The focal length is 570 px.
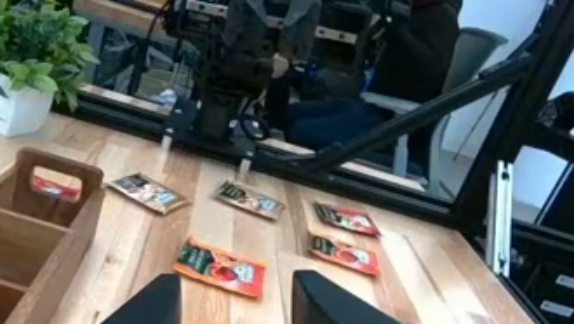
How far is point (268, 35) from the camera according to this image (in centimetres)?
55.9

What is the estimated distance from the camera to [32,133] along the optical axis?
0.622 m

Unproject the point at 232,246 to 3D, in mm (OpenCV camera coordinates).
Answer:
(-53, 80, 530)

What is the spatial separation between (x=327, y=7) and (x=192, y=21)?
13.8cm

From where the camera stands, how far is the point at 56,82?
23.02 inches

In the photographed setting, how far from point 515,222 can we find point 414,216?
0.145 metres

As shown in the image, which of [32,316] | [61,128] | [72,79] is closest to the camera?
[32,316]

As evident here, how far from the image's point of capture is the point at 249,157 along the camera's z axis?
2.421ft

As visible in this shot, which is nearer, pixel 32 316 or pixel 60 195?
pixel 32 316

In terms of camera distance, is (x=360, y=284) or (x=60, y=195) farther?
(x=360, y=284)

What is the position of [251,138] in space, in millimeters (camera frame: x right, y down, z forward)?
(-51, -31, 778)

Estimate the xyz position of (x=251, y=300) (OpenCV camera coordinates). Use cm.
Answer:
(-3.0, 11.3, 45.6)

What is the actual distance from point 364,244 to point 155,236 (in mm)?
256

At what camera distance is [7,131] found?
59.0 cm

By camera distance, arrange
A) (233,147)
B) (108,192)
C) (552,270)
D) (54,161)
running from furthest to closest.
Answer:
(552,270), (233,147), (108,192), (54,161)

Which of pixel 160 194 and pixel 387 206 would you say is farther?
pixel 387 206

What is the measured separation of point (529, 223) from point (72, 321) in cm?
71.2

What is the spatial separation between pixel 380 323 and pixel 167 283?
0.037 m

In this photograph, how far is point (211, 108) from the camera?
737 mm

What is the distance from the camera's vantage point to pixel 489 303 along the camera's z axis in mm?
620

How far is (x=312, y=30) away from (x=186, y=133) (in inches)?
9.83

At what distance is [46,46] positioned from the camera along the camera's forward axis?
576 millimetres

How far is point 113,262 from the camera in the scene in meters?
0.431
